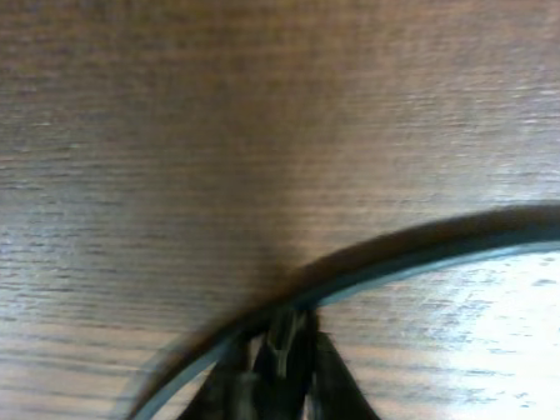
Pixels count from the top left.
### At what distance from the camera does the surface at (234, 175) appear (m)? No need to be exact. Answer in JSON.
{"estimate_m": 0.08}

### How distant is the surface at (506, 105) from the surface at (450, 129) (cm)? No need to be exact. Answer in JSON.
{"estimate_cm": 1}

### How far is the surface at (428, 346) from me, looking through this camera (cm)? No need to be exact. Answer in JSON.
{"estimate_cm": 10}

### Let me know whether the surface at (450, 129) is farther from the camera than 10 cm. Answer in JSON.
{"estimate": false}

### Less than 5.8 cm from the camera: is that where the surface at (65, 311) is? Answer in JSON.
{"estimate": false}

